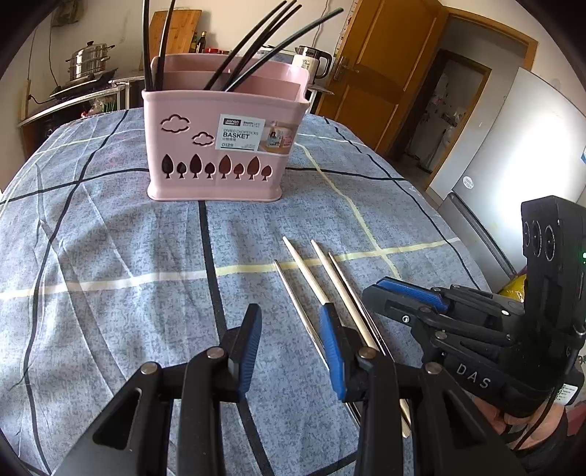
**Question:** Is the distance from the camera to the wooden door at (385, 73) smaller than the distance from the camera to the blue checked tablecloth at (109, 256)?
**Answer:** No.

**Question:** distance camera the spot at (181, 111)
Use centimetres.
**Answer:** 14 cm.

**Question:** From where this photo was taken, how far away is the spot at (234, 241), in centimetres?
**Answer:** 18 cm.

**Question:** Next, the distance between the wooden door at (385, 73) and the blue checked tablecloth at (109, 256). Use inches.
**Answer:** 69 in.

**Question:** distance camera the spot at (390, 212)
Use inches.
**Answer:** 11 in.

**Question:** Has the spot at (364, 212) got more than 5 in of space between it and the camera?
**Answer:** Yes.

